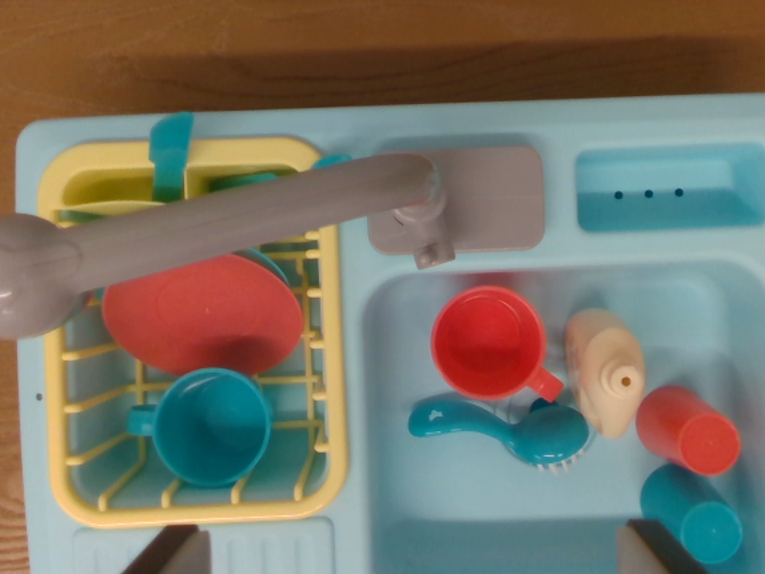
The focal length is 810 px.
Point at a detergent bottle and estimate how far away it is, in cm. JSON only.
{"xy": [605, 370], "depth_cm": 37.0}
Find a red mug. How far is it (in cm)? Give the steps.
Pixel: (489, 342)
Edge pixels: (431, 342), (545, 344)
Span in the image = sqrt((545 - 431)**2 + (344 - 342)**2) = 114 px
Physical span ~ 5.8 cm
Depth = focal length * physical span / span in the image = 810 * 5.8 / 114 = 41.2 cm
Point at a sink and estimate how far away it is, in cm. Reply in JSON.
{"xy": [397, 334], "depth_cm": 45.4}
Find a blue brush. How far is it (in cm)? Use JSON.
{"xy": [506, 427], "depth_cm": 44.1}
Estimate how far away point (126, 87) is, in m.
0.503
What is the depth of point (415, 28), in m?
0.499
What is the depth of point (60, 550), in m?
0.394
